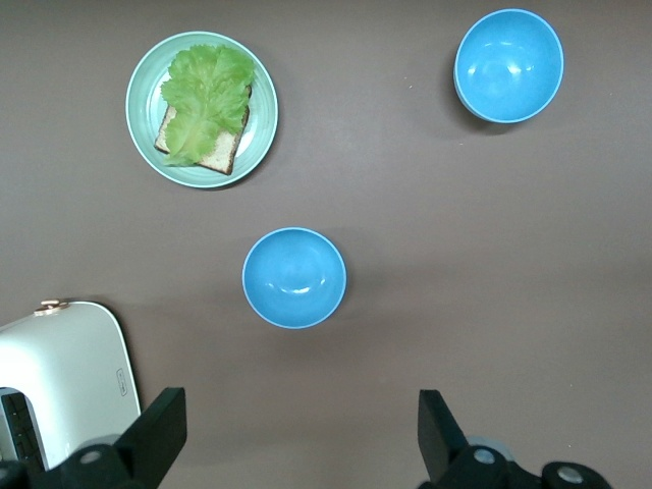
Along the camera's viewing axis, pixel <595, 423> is 591 millimetres out.
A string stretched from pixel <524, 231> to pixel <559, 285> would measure 96 millimetres.
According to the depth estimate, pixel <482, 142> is 544 millimetres from the camera.
